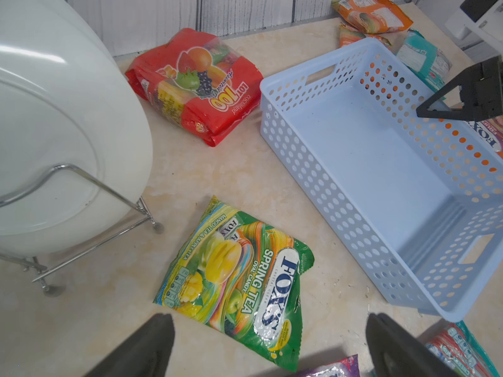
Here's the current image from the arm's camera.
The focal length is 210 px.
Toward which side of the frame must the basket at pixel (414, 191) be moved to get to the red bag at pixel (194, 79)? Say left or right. Left
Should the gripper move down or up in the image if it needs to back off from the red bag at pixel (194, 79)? Down
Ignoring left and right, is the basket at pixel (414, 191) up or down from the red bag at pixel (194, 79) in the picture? Down
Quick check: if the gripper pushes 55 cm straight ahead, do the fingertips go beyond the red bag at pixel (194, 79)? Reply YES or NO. YES
